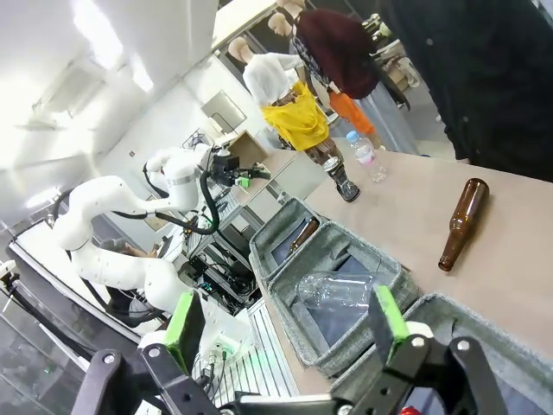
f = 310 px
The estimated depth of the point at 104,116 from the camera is 148.4 in.
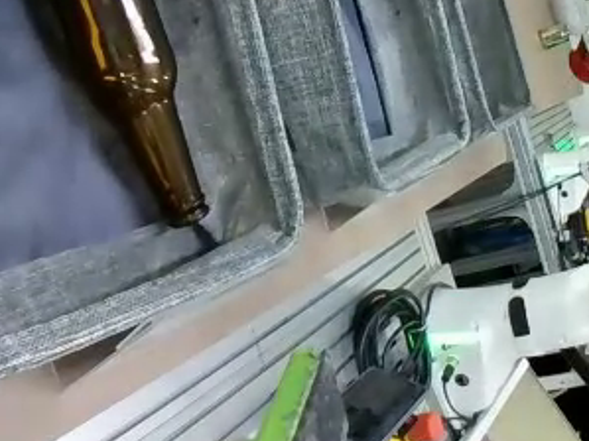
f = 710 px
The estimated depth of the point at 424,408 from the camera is 38.0 in.
